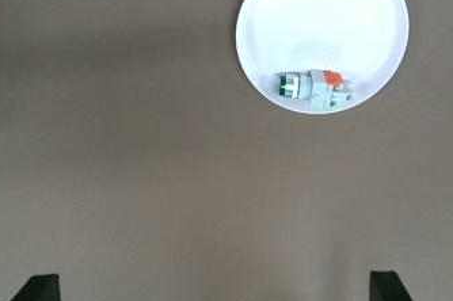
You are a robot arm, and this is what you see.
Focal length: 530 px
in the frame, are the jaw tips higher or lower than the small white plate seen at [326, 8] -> In the frame, the jaw tips appear lower than the small white plate seen at [326, 8].
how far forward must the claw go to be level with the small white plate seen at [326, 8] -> It's 41.3 cm.
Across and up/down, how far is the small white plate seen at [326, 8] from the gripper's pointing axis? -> Aligning the claw with the small white plate seen at [326, 8] in the gripper frame takes 9.7 cm to the right and 10.1 cm up.
